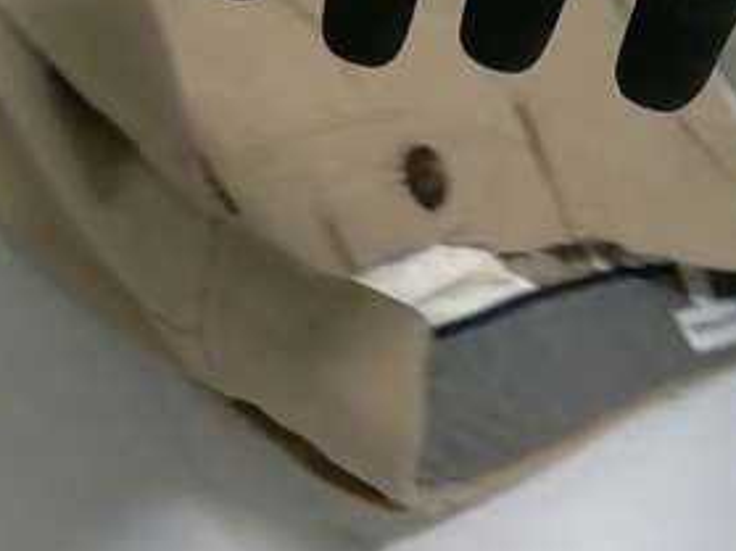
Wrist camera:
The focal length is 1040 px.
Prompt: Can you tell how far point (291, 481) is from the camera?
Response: 0.222 m

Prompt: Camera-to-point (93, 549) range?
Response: 0.183 m

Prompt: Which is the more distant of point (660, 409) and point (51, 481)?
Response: point (660, 409)

